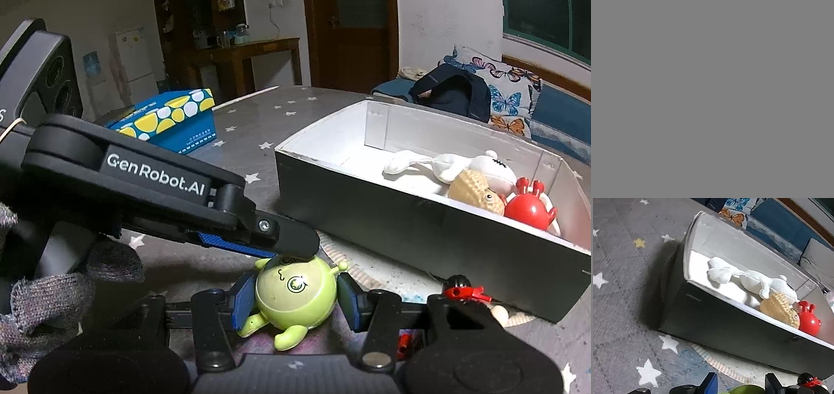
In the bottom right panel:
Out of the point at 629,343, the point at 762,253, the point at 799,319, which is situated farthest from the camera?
the point at 762,253

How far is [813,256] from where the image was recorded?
6.329ft

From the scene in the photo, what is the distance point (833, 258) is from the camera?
189.1 cm

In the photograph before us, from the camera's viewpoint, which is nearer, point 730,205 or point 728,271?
point 728,271

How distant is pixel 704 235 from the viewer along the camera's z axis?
13.41 inches

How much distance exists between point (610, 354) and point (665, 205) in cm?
37.9

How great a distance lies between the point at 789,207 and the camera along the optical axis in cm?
211.2

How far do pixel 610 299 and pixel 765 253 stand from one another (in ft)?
0.867

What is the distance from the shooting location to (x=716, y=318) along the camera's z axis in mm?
197

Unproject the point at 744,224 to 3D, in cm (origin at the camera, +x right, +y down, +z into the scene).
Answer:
(22.8, -57.1, 160.0)

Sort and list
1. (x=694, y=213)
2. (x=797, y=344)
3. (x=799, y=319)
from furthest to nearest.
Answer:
(x=694, y=213) > (x=799, y=319) > (x=797, y=344)

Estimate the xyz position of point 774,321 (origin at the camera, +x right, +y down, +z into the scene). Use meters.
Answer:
(0.061, 0.025, 0.204)

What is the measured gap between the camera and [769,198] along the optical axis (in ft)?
5.767

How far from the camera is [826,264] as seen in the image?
1.912 meters

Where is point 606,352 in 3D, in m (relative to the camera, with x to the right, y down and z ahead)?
(-0.096, 0.045, 0.167)

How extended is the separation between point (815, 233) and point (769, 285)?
1.978m

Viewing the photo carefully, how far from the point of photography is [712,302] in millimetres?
185

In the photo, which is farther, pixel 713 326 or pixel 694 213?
pixel 694 213

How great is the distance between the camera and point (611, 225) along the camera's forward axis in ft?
0.967

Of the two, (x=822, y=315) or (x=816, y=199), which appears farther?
(x=816, y=199)

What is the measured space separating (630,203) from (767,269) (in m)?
0.300

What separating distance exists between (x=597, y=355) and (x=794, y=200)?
8.579 feet

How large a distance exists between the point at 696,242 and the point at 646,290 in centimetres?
14.1
